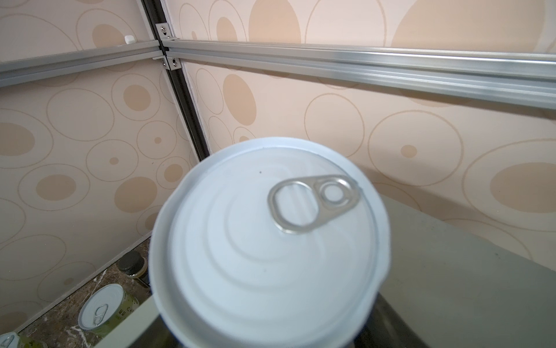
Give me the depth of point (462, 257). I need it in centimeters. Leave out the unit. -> 11.8
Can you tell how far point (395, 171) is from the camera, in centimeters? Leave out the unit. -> 28.1
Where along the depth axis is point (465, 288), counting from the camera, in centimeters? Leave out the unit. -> 10.6
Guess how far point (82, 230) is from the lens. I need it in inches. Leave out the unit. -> 19.3
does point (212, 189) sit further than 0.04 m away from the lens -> Yes
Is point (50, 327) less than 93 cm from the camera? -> Yes
